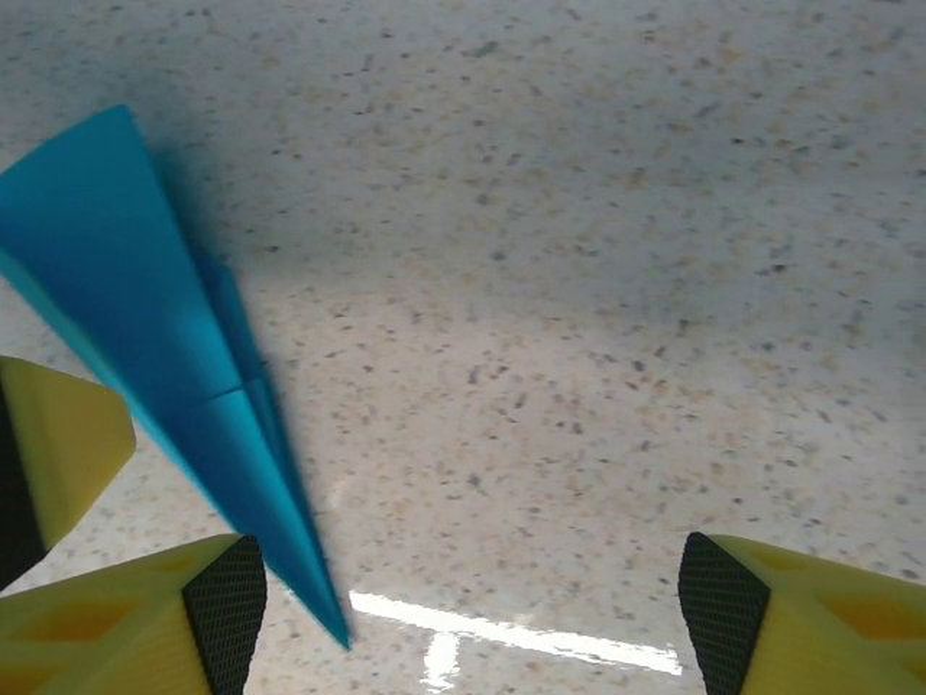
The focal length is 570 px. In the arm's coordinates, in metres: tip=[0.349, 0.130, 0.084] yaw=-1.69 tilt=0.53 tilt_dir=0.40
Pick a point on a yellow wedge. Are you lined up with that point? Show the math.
Yellow wedge: pixel (51, 451)
Spot straight below the gripper: (546, 470)
Offset right in the picture: about -0.078 m
Offset up in the picture: about 0.018 m
Picture right, in the arm's axes = (cos(yaw), sin(yaw)) = (cos(-1.69), sin(-1.69)) = (-0.119, -0.993)
Picture up, in the arm's axes = (-sin(yaw), cos(yaw)) = (0.993, -0.119)
Move = offset right * picture right + offset up * picture up = -0.078 * (-0.119, -0.993) + 0.018 * (0.993, -0.119) = (0.027, 0.075) m
New position = tip + move = (0.349, 0.130) + (0.027, 0.075) = (0.376, 0.205) m
Distance to move = sqrt(0.027^2 + 0.075^2) = 0.080 m
Lined up (within 0.02 m)? 0.080 >= 0.02, so no
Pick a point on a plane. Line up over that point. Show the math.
Plane: pixel (161, 333)
Spot straight below the gripper: (546, 470)
Offset right in the picture: about -0.122 m
Offset up in the picture: about 0.043 m
Picture right, in the arm's axes = (cos(yaw), sin(yaw)) = (cos(-1.69), sin(-1.69)) = (-0.119, -0.993)
Picture up, in the arm's axes = (-sin(yaw), cos(yaw)) = (0.993, -0.119)
Move = offset right * picture right + offset up * picture up = -0.122 * (-0.119, -0.993) + 0.043 * (0.993, -0.119) = (0.057, 0.116) m
New position = tip + move = (0.349, 0.130) + (0.057, 0.116) = (0.406, 0.246) m
Distance to move = sqrt(0.057^2 + 0.116^2) = 0.129 m
Lined up before moving (within 0.02 m)? 0.129 >= 0.02, so no
